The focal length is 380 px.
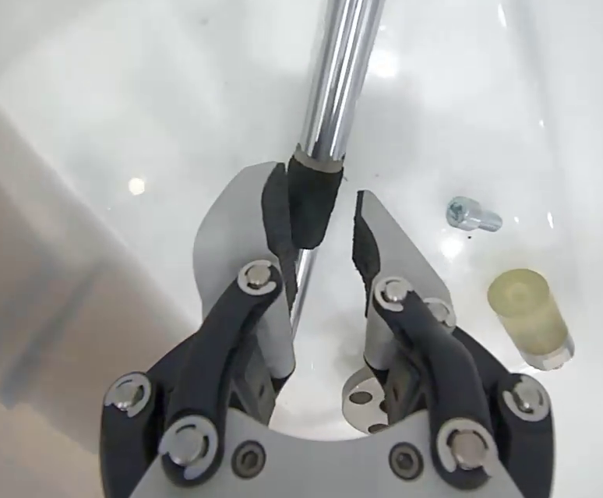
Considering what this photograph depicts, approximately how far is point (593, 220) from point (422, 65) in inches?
3.86

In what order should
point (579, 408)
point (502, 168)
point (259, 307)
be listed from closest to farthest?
point (259, 307)
point (502, 168)
point (579, 408)

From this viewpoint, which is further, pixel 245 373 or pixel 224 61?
pixel 224 61

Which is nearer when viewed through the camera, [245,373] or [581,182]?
[245,373]

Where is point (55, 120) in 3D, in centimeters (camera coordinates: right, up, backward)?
(-9.0, 4.7, -13.4)

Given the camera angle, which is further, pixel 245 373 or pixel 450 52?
pixel 450 52

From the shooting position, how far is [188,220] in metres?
0.156

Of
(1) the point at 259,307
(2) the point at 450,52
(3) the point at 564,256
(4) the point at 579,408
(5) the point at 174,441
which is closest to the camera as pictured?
(5) the point at 174,441

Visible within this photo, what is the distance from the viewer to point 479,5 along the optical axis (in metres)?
0.100

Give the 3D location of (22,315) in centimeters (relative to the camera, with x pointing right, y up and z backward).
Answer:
(-10.3, -2.4, -14.4)

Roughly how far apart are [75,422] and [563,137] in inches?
8.17

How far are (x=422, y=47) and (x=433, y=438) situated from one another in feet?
0.348

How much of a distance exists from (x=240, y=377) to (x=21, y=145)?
13.0cm

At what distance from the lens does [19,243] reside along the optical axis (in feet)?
0.492

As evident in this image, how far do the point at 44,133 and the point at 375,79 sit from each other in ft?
0.403

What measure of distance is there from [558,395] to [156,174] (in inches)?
9.40

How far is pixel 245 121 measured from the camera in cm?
12.8

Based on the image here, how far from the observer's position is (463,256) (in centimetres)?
15.7

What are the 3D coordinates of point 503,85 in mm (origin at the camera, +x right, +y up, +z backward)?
(67, 54, -113)

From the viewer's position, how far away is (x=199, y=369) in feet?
0.247

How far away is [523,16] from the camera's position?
10.0 centimetres

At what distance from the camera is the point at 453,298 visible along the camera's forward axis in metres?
0.172

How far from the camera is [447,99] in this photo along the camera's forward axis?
0.386ft
